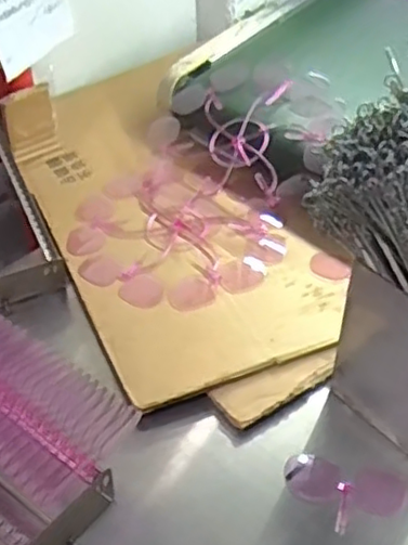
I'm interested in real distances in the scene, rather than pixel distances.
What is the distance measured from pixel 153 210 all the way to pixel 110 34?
32.3 centimetres

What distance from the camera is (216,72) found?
1068 mm

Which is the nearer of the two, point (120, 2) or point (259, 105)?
point (259, 105)

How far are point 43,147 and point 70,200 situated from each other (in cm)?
8.6

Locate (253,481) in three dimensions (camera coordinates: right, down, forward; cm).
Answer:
(6.0, 25.1, 84.0)

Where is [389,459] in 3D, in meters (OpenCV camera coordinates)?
(0.196, 0.198, 0.741)

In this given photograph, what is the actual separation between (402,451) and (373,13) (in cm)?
74.6

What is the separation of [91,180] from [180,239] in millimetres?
220

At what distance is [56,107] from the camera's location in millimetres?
1054

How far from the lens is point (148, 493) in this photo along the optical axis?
787mm

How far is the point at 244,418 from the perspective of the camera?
755mm

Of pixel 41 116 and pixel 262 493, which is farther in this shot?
pixel 41 116

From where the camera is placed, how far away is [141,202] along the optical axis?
1.02 m

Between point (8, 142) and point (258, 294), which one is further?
point (8, 142)

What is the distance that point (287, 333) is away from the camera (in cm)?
82.9

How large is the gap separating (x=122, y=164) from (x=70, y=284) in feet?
0.95

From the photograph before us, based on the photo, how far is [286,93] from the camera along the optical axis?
1.04 m

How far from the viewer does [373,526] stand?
0.69 m

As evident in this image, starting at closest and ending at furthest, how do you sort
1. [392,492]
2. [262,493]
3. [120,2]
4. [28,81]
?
[392,492] → [262,493] → [28,81] → [120,2]

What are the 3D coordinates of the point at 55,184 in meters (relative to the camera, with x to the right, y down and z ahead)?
(-0.223, -0.131, 1.072)

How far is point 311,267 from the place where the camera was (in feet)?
2.97

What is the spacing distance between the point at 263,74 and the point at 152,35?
262mm

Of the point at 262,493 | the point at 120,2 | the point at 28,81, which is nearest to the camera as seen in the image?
the point at 262,493
